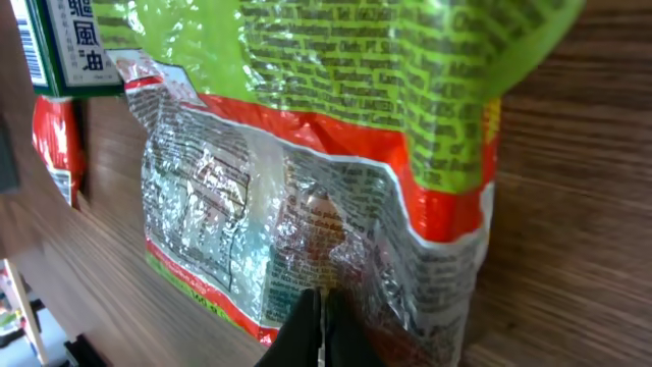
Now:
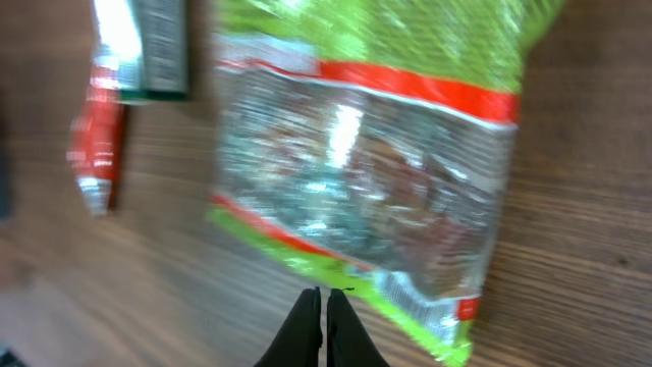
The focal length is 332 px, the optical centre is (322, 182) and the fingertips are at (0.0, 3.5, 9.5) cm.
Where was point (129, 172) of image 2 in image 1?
[93, 164]
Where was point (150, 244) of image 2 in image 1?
[118, 239]
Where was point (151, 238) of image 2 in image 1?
[118, 233]
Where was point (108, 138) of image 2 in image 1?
[61, 128]
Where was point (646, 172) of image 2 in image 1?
out of view
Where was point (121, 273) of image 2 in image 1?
[102, 260]
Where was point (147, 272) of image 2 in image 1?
[120, 265]
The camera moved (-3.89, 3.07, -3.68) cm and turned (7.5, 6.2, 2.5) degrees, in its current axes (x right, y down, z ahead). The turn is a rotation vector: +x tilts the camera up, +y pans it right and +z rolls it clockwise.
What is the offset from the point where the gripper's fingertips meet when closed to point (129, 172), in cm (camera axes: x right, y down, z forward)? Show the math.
Match in image 1: (93, 164)
Lens distortion: small
With the camera's turn undone = (93, 164) rotated by (-7.5, -6.2, -2.5) degrees = (35, 220)
Disparity in x = 35 - 129 = -94 px
Pixels from centre = 35 - 322 = -287 px
Depth = (focal length * move right - pixels from centre * move ahead) / disparity = (332 * (-3.89) - (-287) * (-3.68)) / (-94) = (-1291.48 - 1056.16) / (-94) = -2347.64 / (-94) = 25.0 cm
Right of the camera ≈ -14.7 cm
Down from the camera ≈ -0.7 cm
From the fingertips = (right, down, depth) - fingertips = (-14.7, -0.7, 25.0) - (0.0, 3.5, 9.5) = (-14.7, -4.2, 15.5) cm
Between the fingers? no
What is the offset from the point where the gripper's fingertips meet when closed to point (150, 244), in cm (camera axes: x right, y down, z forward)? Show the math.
Match in image 1: (118, 239)
Lens distortion: small
With the camera's turn undone = (118, 239) rotated by (-7.5, -6.2, -2.5) degrees = (60, 302)
Disparity in x = 60 - 150 = -90 px
Pixels from centre = 60 - 322 = -262 px
Depth = (focal length * move right - pixels from centre * move ahead) / disparity = (332 * (-3.89) - (-262) * (-3.68)) / (-90) = (-1291.48 - 964.16) / (-90) = -2255.64 / (-90) = 25.1 cm
Right of the camera ≈ -13.2 cm
Down from the camera ≈ 4.7 cm
From the fingertips = (right, down, depth) - fingertips = (-13.2, 4.7, 25.1) - (0.0, 3.5, 9.5) = (-13.2, 1.2, 15.6) cm
Between the fingers? no
